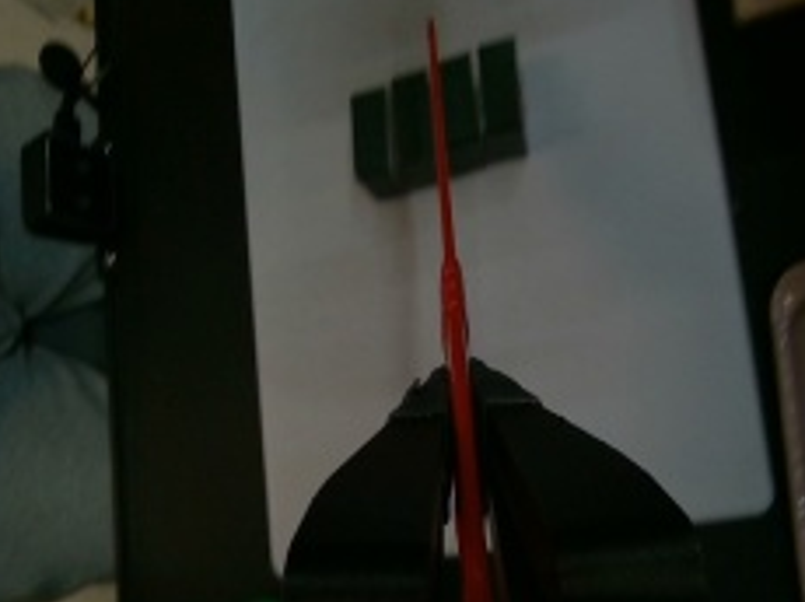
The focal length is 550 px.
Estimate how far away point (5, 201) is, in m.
0.558
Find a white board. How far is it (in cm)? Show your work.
Pixel: (600, 264)
Opposite edges: (251, 224), (718, 177)
Apparent size = sqrt((718 - 251)**2 + (224 - 177)**2) = 469 px
Physical size ~ 26.9 cm
Depth = focal length * physical size / apparent size = 550 * 26.9 / 469 = 31.5 cm
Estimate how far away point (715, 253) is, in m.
0.277
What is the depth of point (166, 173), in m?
0.365
